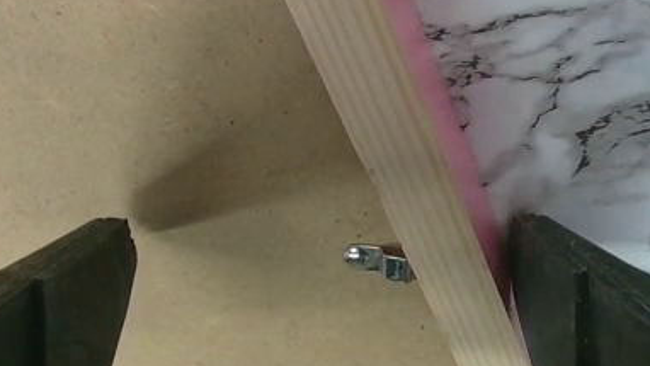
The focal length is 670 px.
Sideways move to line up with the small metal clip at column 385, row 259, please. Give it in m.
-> Right: 0.015 m.
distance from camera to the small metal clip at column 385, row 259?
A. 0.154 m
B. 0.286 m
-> A
